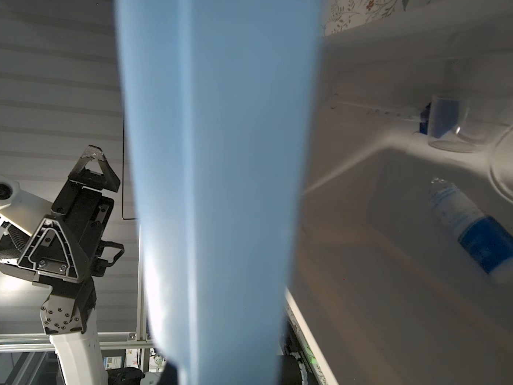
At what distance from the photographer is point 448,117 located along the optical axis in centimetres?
30.8

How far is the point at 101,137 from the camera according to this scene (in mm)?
560

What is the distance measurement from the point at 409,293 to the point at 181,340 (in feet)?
1.043

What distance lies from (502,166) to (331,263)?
178mm

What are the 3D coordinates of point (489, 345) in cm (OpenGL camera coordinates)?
(20.5, -12.8, -27.3)

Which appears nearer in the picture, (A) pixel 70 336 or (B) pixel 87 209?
(B) pixel 87 209

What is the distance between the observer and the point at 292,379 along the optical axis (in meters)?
0.536

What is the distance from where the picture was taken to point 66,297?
1.074 ft

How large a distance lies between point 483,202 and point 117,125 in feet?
2.128

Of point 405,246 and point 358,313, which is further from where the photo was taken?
point 405,246

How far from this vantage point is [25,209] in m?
0.260

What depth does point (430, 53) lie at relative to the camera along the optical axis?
18.5 cm

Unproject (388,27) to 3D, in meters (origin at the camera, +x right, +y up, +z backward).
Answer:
(0.078, 0.093, -0.161)

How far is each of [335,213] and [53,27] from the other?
66.9cm

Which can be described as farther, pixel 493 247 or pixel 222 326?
pixel 493 247

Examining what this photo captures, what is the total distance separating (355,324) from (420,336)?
5.5cm

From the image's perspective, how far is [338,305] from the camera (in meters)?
0.268

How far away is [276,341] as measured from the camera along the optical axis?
0.064m

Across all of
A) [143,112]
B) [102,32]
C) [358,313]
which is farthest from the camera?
[102,32]

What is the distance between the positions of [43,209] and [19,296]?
613 millimetres

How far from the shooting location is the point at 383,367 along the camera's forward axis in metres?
0.217

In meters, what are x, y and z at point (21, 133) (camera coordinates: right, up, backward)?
(-0.567, 0.133, -0.501)

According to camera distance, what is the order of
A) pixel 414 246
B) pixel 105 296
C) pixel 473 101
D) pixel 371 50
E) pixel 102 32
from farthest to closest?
pixel 105 296 → pixel 102 32 → pixel 414 246 → pixel 473 101 → pixel 371 50
